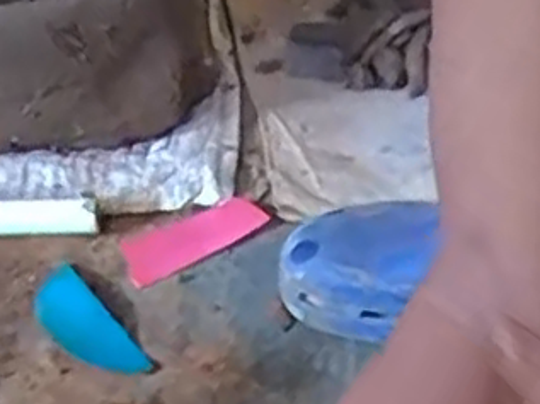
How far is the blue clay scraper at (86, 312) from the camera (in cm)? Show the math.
Edges: (56, 267), (145, 372)
True span ≈ 8.8 cm
Span in pixels = sqrt((145 - 56)^2 + (372 - 267)^2) = 138 px
Focal length ≈ 1030 px
Depth = focal length * true span / span in pixels = 1030 * 8.8 / 138 = 65.7 cm
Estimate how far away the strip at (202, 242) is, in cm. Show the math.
Edges: (127, 272), (270, 216)
True span ≈ 10.8 cm
Span in pixels = sqrt((270 - 127)^2 + (272 - 216)^2) = 154 px
Depth = focal length * true span / span in pixels = 1030 * 10.8 / 154 = 72.2 cm
